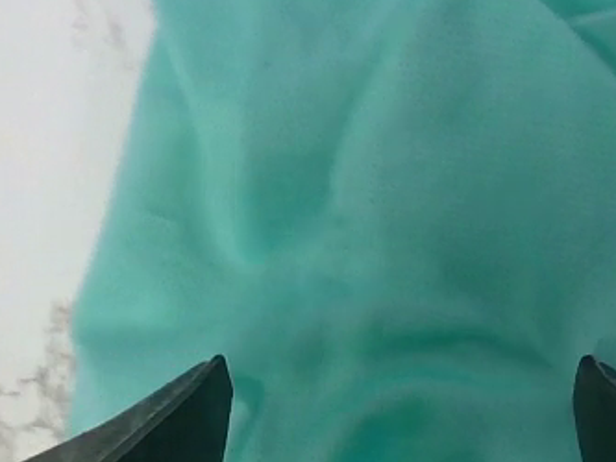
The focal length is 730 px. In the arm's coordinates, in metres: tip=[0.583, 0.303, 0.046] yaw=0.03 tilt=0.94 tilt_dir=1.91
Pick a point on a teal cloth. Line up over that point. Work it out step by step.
Teal cloth: at (500, 108)
Where the gripper would land: (415, 377)
Error right in the picture ≈ 0.020 m
Error up in the picture ≈ 0.056 m
Picture right, in the arm's axes = (cos(yaw), sin(yaw)) = (cos(0.03), sin(0.03)) = (1.000, 0.030)
Picture up, in the arm's axes = (-sin(yaw), cos(yaw)) = (-0.030, 1.000)
Move = error right × picture right + error up × picture up = 0.020 × (1.000, 0.030) + 0.056 × (-0.030, 1.000) = (0.018, 0.057) m
New position = tip + move = (0.583, 0.303) + (0.018, 0.057) = (0.601, 0.360) m
Length of the move = √(0.018² + 0.057²) = 0.060 m
Lined up before the move (within 0.02 m)? 0.060 ≥ 0.02, so no
